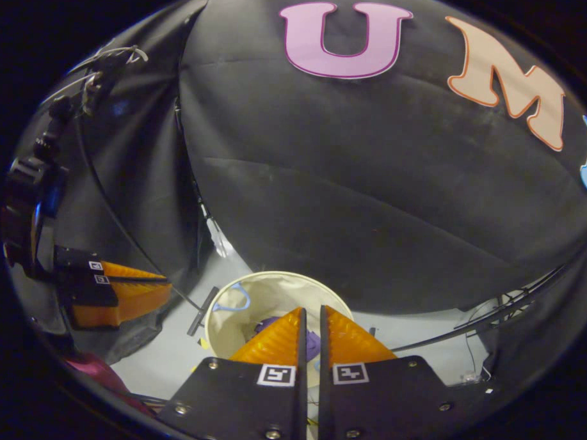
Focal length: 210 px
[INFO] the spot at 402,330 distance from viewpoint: 65.7 cm
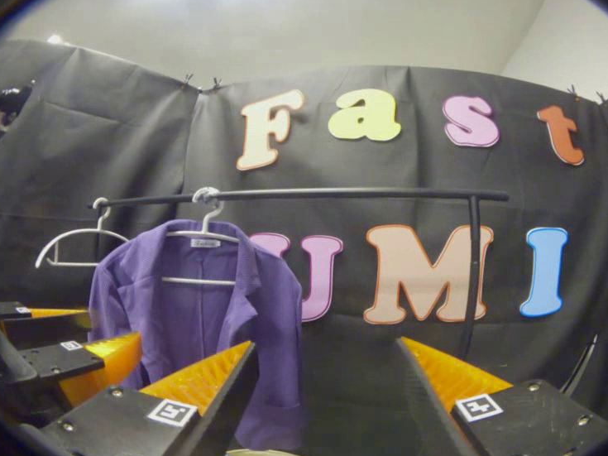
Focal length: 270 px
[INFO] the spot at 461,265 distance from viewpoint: 60.1 cm
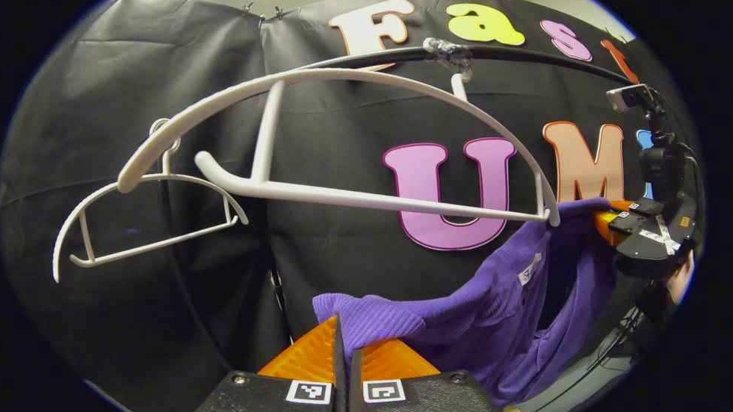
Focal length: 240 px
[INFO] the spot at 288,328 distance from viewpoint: 55.6 cm
